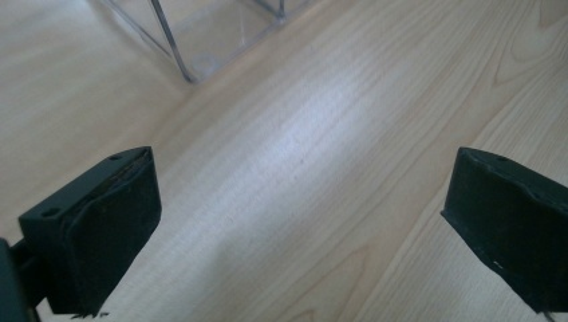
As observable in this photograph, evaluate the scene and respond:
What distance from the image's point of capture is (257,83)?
181 millimetres

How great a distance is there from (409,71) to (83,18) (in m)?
0.224

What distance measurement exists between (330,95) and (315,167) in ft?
0.159

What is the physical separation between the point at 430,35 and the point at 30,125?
0.852ft

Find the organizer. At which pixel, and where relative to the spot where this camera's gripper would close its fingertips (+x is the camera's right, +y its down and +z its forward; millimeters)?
(201,40), offset (-65, -82, 82)

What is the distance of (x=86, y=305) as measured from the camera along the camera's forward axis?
61mm

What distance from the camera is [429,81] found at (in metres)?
0.186

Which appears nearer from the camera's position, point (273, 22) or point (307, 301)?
point (307, 301)

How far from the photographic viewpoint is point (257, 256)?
141 millimetres

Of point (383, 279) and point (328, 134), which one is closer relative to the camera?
point (383, 279)

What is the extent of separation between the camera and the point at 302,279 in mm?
138

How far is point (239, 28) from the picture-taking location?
199 mm

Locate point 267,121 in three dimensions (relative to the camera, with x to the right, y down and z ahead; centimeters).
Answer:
(-1.0, -2.3, 17.1)

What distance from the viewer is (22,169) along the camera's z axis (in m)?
0.155

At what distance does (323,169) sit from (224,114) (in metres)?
0.066

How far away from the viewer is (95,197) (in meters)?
0.064

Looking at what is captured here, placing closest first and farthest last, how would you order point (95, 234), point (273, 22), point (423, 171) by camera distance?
point (95, 234) < point (423, 171) < point (273, 22)

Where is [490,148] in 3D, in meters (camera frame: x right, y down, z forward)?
(0.121, -0.007, 0.168)
